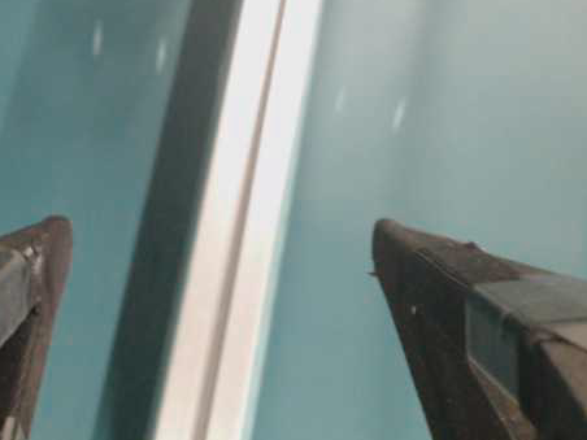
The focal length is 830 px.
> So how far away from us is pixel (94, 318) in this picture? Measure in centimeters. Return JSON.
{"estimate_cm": 33.2}
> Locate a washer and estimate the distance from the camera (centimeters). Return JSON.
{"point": null, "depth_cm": null}
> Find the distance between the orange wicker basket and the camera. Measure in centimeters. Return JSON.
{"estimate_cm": null}
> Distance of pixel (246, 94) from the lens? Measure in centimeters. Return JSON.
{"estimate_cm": 36.3}
